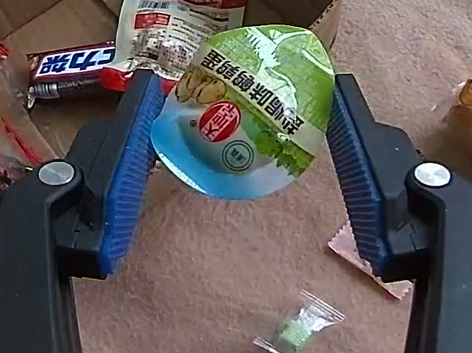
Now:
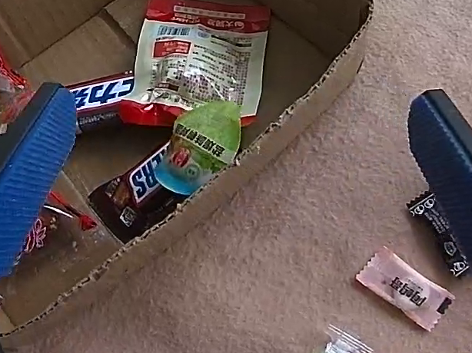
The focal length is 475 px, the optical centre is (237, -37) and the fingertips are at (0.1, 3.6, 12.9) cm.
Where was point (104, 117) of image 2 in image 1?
[83, 82]
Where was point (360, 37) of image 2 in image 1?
[333, 9]
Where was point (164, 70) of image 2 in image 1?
[144, 40]
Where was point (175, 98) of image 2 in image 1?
[155, 67]
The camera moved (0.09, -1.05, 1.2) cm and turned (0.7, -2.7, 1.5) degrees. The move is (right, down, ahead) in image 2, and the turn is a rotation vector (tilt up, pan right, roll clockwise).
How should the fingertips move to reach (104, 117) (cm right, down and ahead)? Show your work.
In image 1: (83, 82)
Lens distortion: too large to triangulate
Depth by eye ≈ 23.9 cm
Right of the camera ≈ -7.2 cm
Down from the camera ≈ 8.3 cm
From the fingertips = (right, down, depth) − fingertips = (-7.2, 8.3, 23.9) − (0.1, 3.6, 12.9) = (-7.3, 4.7, 11.0) cm
Between the fingers? no
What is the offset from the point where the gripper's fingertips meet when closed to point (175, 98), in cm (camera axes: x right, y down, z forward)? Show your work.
In image 1: (155, 67)
Lens distortion: too large to triangulate
Depth by eye ≈ 24.2 cm
Right of the camera ≈ -3.3 cm
Down from the camera ≈ 7.2 cm
From the fingertips = (right, down, depth) − fingertips = (-3.3, 7.2, 24.2) − (0.1, 3.6, 12.9) = (-3.4, 3.6, 11.3) cm
Between the fingers? no
